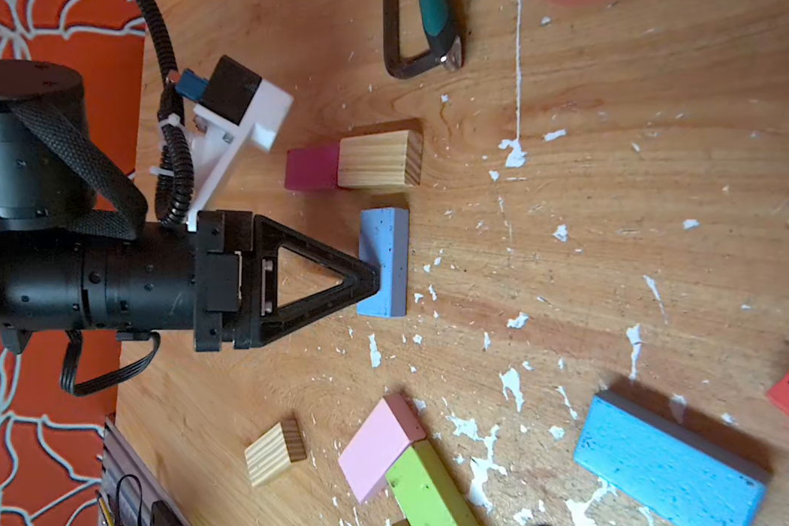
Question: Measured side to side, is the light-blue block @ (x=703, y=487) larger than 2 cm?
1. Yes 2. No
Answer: 1

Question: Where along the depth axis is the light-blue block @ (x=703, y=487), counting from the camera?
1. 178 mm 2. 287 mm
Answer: 1

